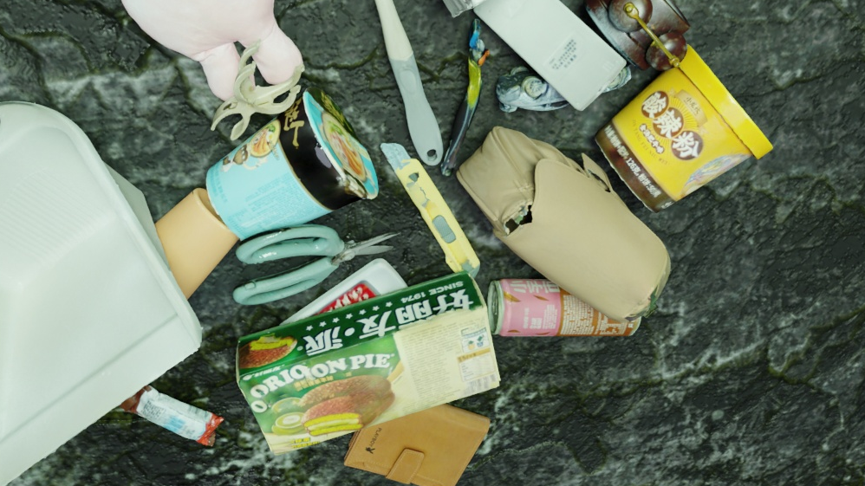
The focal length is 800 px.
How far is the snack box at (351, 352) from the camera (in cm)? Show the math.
Edge pixels: (245, 400), (489, 327)
Real size across the line of sight: about 25.0 cm
Size in the image = sqrt((489 - 245)^2 + (400 - 327)^2) = 255 px
Distance = focal length * real size / size in the image = 800 * 25.0 / 255 = 78.4 cm
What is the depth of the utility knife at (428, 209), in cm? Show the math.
Edge pixels: (394, 143), (472, 276)
Real size across the line of sight: about 14.9 cm
Size in the image = sqrt((472 - 394)^2 + (276 - 143)^2) = 154 px
Distance = focal length * real size / size in the image = 800 * 14.9 / 154 = 77.4 cm
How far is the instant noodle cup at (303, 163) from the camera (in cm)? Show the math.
Edge pixels: (222, 222), (351, 129)
Real size across the line of sight: about 13.8 cm
Size in the image = sqrt((351 - 222)^2 + (222 - 129)^2) = 159 px
Distance = focal length * real size / size in the image = 800 * 13.8 / 159 = 69.4 cm
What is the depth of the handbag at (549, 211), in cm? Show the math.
Edge pixels: (481, 145), (660, 296)
Real size across the line of sight: about 21.0 cm
Size in the image = sqrt((660 - 481)^2 + (296 - 145)^2) = 234 px
Distance = focal length * real size / size in the image = 800 * 21.0 / 234 = 71.8 cm
